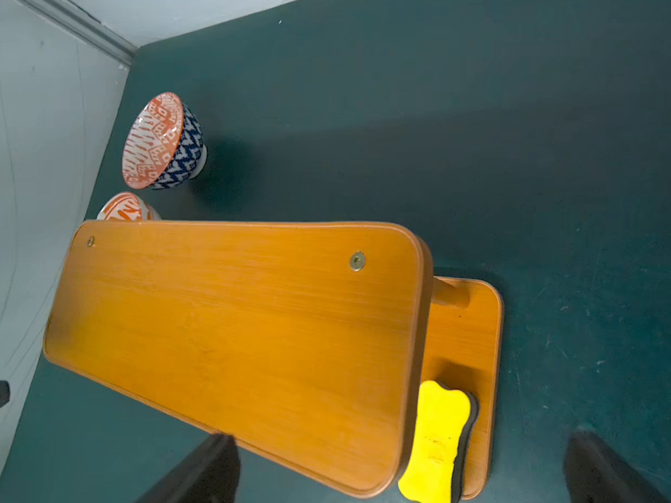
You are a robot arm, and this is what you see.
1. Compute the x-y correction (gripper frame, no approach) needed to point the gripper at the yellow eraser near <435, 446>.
You'd move 2.5 cm to the right and 12.0 cm down.
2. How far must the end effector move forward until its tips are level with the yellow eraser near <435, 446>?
9.6 cm from the fingertips.
